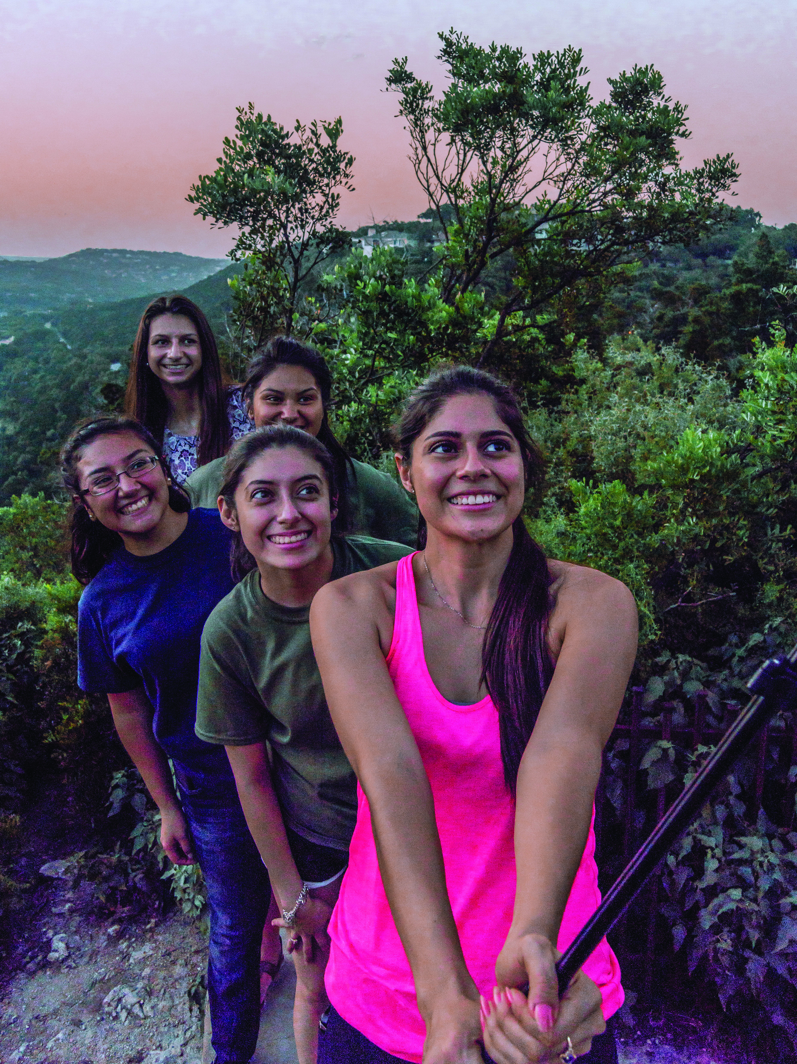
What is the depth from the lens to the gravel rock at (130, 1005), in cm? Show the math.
Edge pixels: (103, 1007), (148, 996)
Real size across the view ~ 20.9 cm
Apparent size = sqrt((148 - 103)**2 + (1007 - 996)**2) = 46 px
Focal length ~ 700 px
Depth = focal length * real size / apparent size = 700 * 20.9 / 46 = 318.0 cm
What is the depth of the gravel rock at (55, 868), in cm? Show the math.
Edge pixels: (39, 869), (76, 870)
Real size across the view ~ 20.5 cm
Apparent size = sqrt((76 - 39)**2 + (870 - 869)**2) = 37 px
Depth = focal length * real size / apparent size = 700 * 20.5 / 37 = 387.8 cm
